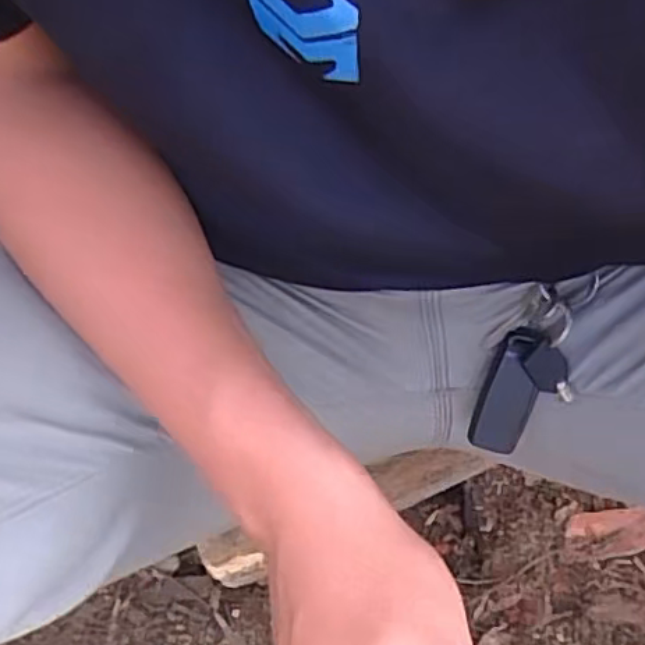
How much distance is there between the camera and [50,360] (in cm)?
35.3

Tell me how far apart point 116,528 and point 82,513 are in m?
0.023

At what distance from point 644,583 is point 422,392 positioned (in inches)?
14.16

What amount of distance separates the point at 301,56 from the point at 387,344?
0.215 meters

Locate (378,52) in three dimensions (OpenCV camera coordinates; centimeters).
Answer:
(1.7, -8.0, 23.3)

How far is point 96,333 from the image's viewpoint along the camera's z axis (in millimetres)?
337

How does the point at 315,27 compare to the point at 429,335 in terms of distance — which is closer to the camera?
the point at 315,27

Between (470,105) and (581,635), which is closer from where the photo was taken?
(470,105)

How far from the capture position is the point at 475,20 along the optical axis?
0.713 feet

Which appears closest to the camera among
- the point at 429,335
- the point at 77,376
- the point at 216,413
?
the point at 216,413

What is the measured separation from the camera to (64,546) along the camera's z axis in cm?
35.8

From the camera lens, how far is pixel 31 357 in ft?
1.147

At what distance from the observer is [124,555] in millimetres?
387

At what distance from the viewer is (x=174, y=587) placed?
700 millimetres

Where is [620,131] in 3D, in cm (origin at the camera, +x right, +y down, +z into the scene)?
(8.4, -5.4, 22.1)

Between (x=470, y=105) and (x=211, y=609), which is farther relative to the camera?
(x=211, y=609)

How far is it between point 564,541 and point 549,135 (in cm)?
53.5

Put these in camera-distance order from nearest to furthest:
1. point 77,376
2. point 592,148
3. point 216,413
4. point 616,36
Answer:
point 616,36 < point 592,148 < point 216,413 < point 77,376

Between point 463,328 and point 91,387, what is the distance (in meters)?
0.198

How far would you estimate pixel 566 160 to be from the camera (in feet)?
0.782

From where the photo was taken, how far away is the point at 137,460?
37.2cm

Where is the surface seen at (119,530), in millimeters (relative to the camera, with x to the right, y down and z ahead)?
(-98, 100, 378)

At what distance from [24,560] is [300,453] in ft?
0.463
